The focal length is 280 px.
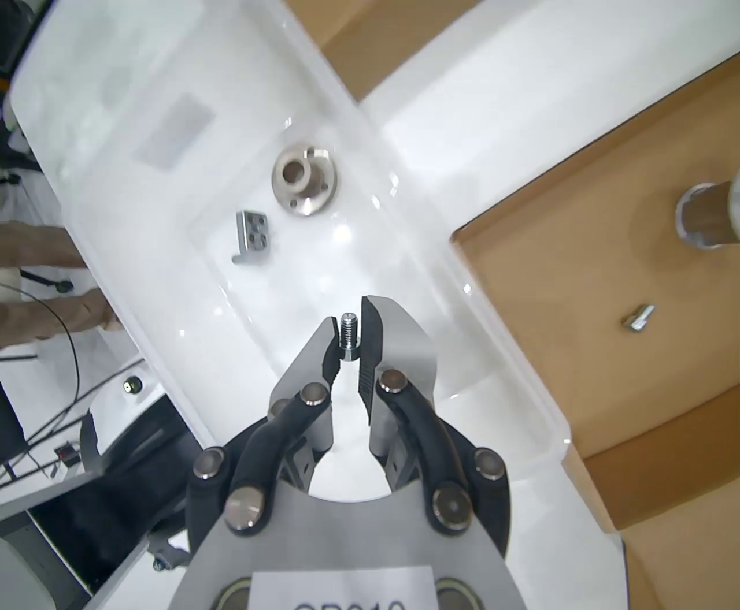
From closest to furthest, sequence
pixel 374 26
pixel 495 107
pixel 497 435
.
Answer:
pixel 374 26, pixel 495 107, pixel 497 435

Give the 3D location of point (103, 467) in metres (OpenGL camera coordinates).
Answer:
(-0.606, -0.381, -0.619)

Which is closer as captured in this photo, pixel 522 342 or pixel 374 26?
pixel 374 26

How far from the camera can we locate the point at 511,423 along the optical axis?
237 millimetres

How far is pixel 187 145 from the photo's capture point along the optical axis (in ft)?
0.851

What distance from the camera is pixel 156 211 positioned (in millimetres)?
281

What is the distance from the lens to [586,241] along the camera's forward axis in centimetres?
19.8

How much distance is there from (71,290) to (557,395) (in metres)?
1.624

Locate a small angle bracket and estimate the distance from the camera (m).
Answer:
(253, 237), 0.242 m

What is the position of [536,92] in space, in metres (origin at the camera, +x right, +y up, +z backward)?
(0.129, 0.156, -0.187)

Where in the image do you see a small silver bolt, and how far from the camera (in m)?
(347,338), 0.117 m

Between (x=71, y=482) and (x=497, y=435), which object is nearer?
(x=497, y=435)

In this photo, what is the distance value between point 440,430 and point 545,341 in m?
0.193

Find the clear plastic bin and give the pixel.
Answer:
(404, 190)

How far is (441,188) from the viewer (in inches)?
8.47

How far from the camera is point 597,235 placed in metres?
0.195

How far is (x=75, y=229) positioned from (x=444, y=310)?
0.421 metres

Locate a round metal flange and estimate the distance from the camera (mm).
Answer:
(305, 180), 228 mm

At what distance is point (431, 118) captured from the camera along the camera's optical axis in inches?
8.14

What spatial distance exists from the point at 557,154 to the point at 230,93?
0.280 m

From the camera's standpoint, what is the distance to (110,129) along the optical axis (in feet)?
0.918
